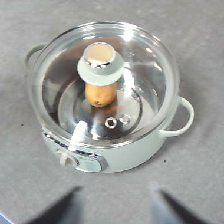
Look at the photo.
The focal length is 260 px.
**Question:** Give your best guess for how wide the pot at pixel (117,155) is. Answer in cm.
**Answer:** approximately 23.5 cm

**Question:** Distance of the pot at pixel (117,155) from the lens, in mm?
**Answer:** approximately 408 mm

